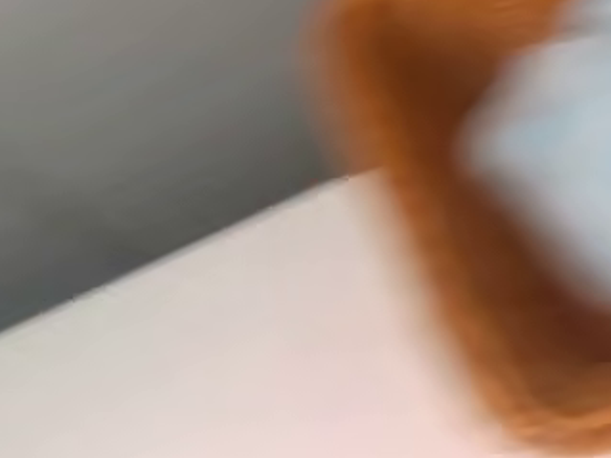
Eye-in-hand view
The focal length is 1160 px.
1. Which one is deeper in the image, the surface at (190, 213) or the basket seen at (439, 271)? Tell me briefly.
The surface at (190, 213).
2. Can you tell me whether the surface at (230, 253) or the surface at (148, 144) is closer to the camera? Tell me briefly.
the surface at (230, 253)
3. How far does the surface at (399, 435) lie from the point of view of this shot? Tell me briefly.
About 475mm from the camera.
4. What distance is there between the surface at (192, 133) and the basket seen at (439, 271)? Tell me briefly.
approx 249mm
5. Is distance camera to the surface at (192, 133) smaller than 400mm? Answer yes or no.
No.
